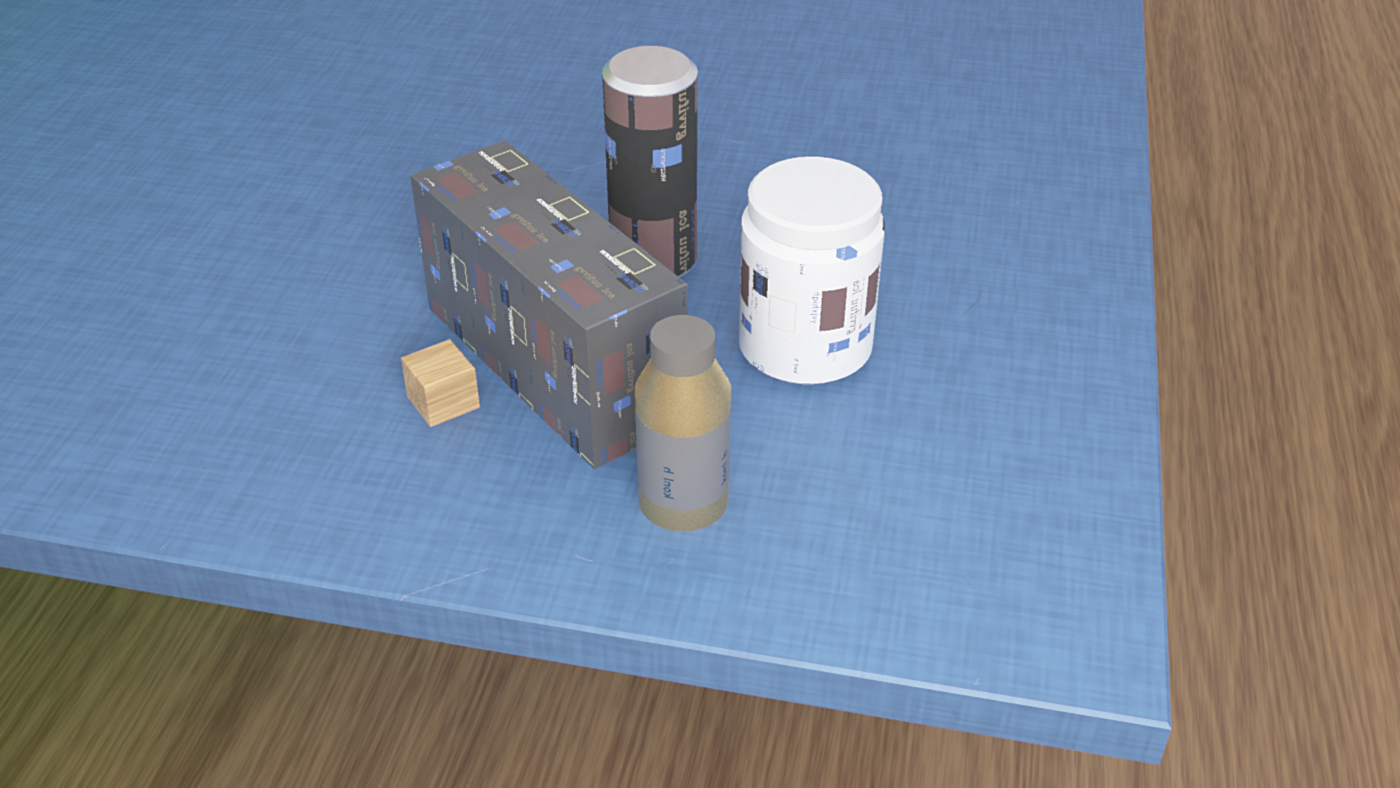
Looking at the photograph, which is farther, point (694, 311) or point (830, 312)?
point (694, 311)

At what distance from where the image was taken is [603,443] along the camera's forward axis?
2.495ft

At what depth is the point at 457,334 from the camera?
849 mm

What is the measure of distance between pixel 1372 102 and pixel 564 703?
1708 millimetres

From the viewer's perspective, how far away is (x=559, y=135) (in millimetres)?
1020

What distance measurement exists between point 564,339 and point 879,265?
0.18 m

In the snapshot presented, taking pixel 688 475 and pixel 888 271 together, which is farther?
pixel 888 271

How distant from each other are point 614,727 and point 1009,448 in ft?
2.54

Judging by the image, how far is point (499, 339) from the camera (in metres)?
0.80

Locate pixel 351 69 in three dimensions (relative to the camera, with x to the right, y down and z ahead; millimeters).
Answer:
(-257, -239, 1089)

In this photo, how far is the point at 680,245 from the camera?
87.5 cm

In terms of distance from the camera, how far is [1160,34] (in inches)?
100.59

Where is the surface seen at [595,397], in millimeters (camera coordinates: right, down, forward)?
(-52, 2, 737)

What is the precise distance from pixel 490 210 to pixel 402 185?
211 millimetres

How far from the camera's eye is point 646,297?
2.380ft

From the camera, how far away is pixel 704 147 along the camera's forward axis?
1.01 meters

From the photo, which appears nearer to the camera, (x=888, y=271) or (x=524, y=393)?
(x=524, y=393)

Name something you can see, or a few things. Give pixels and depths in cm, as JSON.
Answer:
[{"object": "box", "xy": [543, 292], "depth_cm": 72.9}, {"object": "block", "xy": [440, 382], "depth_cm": 77.8}]
